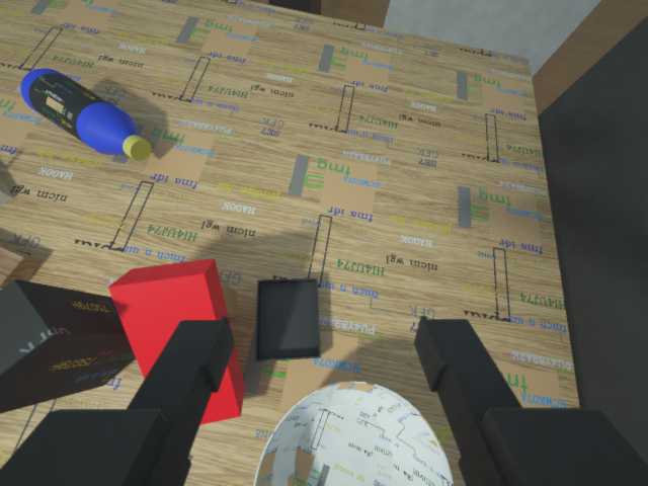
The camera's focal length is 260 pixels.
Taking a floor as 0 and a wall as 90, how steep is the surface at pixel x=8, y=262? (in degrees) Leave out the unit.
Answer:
0
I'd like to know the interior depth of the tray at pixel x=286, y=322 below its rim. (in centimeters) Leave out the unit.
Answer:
1.8
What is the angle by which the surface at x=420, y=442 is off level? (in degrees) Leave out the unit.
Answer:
64
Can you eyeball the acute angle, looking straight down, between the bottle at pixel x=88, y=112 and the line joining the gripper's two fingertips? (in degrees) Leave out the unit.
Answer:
32
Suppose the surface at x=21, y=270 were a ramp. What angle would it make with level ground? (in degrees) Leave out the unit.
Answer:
89
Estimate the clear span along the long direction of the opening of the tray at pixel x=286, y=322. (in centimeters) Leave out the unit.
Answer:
8.9
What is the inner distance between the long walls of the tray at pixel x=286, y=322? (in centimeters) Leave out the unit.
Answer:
7.0
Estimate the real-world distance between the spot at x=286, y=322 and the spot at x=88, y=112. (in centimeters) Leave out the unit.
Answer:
36.2
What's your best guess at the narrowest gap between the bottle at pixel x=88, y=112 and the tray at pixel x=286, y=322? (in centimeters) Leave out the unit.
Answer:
23.7
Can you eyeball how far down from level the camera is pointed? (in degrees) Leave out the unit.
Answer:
70
